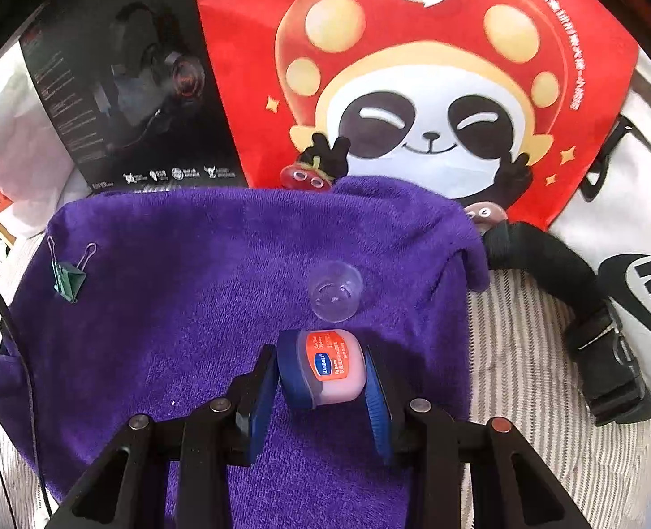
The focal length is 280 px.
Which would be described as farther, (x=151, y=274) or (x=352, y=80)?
(x=151, y=274)

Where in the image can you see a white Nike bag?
(629, 229)

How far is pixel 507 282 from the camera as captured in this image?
15.4 centimetres

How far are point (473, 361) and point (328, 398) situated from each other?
0.282ft

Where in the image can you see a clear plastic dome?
(335, 291)

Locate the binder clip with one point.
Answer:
(66,276)

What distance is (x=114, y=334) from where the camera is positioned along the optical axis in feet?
0.450

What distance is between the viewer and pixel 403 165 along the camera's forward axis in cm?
13.9

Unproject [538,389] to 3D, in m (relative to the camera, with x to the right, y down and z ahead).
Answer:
(0.128, 0.071, 0.114)

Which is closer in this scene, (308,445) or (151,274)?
(308,445)

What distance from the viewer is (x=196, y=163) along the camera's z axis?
7.44 inches

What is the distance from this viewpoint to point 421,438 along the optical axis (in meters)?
0.063

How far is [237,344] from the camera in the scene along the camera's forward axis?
0.134 metres

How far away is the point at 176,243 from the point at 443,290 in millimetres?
166

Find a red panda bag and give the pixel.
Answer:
[427, 90]

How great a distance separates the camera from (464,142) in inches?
4.76

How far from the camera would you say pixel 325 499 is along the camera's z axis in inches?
3.56

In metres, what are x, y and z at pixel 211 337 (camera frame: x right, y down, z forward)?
(-0.062, 0.039, 0.136)

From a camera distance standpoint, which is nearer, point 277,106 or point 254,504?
point 254,504

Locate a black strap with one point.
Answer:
(584, 300)

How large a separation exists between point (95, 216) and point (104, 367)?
0.418ft

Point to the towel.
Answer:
[181, 314]

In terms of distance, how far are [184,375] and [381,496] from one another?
11.7 cm
